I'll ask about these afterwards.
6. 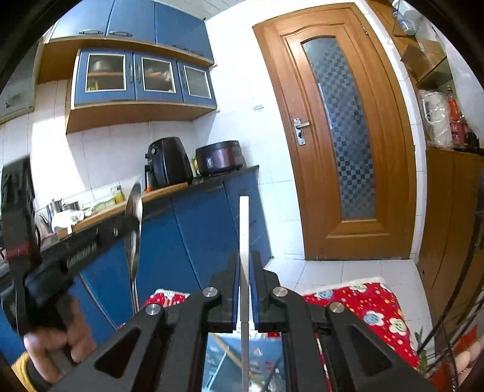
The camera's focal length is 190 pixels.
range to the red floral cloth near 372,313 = 223 millimetres.
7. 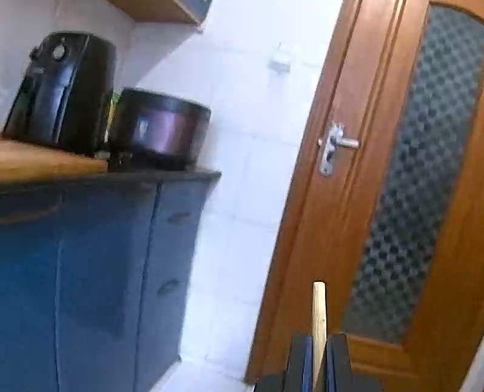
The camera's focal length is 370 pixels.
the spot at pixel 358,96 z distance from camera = 1207 millimetres.
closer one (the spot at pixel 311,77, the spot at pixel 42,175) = The spot at pixel 42,175.
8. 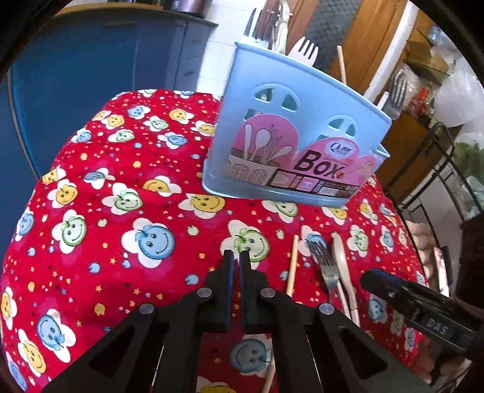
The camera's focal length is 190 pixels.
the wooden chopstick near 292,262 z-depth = 149 millimetres.
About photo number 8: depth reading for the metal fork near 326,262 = 152 millimetres.
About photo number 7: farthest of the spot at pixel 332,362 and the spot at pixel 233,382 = The spot at pixel 233,382.
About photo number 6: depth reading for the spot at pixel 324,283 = 1080 millimetres.
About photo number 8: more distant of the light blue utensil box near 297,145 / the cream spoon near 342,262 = The cream spoon.
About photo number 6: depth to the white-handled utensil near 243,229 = 135 millimetres.
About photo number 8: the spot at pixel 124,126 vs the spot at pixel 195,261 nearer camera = The spot at pixel 195,261.
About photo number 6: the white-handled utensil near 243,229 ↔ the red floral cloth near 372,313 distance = 292 millimetres.
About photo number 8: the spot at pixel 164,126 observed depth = 236 millimetres.
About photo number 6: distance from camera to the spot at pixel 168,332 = 63 millimetres.
